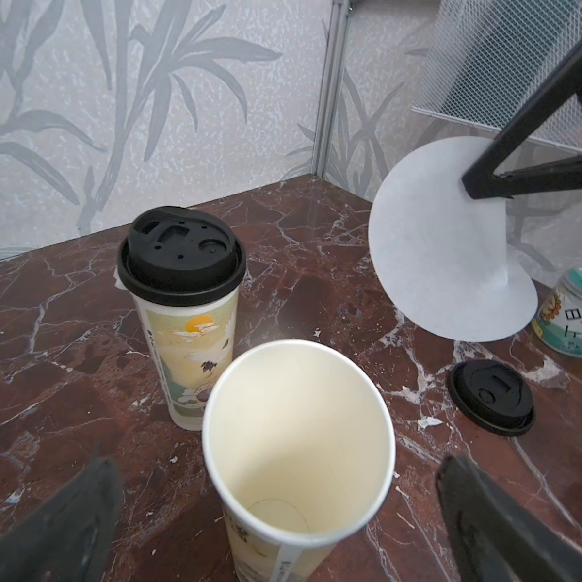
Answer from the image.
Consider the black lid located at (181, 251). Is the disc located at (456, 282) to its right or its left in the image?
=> right
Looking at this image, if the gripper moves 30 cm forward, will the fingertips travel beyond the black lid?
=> yes
